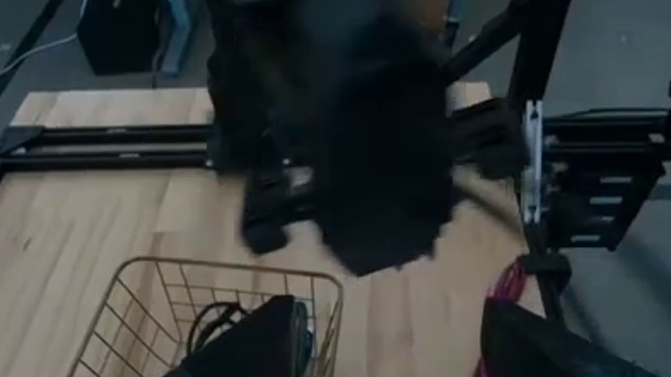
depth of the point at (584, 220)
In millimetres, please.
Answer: 856
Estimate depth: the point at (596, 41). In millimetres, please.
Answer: 2596
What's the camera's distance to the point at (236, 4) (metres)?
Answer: 0.219
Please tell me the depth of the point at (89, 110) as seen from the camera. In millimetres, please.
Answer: 909
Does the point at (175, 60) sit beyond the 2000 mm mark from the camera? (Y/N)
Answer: Y.
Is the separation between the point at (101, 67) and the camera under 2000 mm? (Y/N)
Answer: N.
